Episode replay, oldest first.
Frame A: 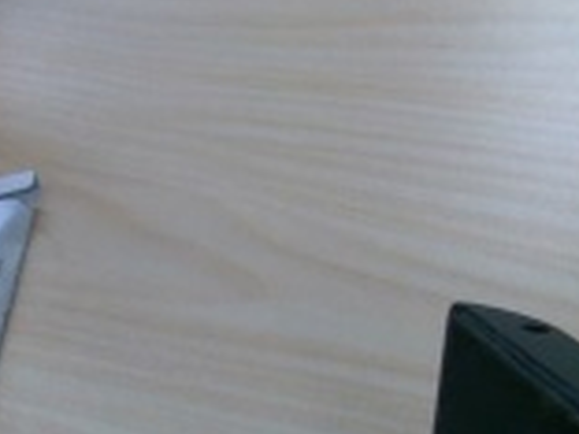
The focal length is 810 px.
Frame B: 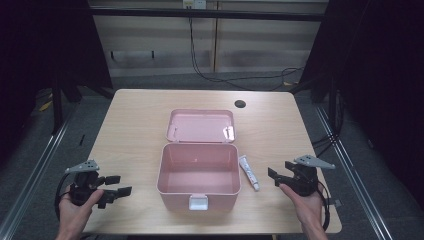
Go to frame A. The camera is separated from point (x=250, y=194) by 0.225 metres.
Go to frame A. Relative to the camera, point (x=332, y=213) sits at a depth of 0.222 metres.
